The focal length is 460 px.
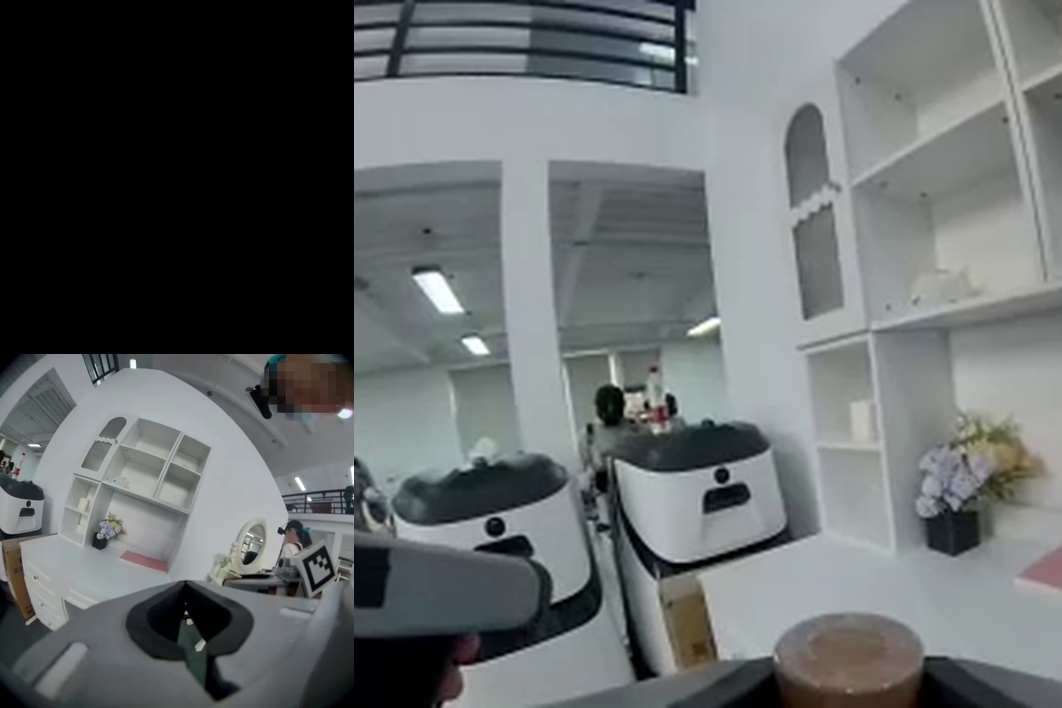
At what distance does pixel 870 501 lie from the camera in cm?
117.3

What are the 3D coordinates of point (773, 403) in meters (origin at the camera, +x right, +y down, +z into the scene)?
(0.262, 0.203, 1.886)

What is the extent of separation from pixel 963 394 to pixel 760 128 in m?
1.40

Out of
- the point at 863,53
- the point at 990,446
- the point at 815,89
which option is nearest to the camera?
the point at 990,446

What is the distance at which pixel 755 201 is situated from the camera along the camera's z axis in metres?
1.92

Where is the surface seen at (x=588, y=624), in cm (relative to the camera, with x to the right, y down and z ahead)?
(-40.5, 79.1, 128.0)

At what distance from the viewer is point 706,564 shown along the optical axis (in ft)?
4.59

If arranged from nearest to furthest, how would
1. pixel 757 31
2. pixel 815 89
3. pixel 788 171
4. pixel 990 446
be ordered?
pixel 990 446, pixel 815 89, pixel 788 171, pixel 757 31

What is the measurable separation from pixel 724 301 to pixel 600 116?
3.599 ft

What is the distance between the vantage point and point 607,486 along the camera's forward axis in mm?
1743

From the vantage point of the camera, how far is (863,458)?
1.19m

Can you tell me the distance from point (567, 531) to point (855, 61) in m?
1.45

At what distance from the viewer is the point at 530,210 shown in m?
2.15

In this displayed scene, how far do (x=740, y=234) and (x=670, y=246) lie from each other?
1.81m

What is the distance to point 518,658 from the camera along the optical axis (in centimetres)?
116.5

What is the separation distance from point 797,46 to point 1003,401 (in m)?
1.48

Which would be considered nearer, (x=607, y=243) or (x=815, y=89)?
(x=815, y=89)

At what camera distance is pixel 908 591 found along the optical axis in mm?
704

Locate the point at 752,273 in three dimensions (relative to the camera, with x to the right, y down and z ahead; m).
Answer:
(0.178, -0.343, 1.988)

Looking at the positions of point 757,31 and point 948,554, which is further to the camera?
point 757,31

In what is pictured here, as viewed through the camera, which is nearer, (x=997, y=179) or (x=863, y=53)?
(x=997, y=179)

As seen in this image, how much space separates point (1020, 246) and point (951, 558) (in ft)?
2.23

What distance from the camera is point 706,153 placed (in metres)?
2.39
